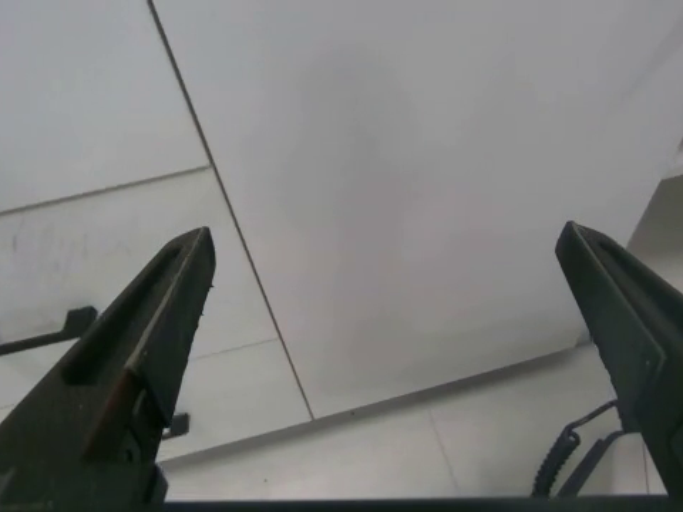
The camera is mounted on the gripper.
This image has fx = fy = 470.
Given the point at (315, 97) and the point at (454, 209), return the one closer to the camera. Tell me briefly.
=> The point at (315, 97), it seems.
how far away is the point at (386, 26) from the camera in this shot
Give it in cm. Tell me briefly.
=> 26.5 cm from the camera.
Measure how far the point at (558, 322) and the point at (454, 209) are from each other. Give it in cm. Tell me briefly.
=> ~31.2 cm
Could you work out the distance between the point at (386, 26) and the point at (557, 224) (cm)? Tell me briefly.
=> It comes to 27.3 cm.
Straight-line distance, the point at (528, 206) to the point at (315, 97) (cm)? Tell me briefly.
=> 22.8 cm or so.
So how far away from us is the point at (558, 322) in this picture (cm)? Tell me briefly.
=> It's roughly 60.5 cm from the lens.
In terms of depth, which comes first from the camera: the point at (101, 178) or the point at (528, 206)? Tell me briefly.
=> That's the point at (101, 178).
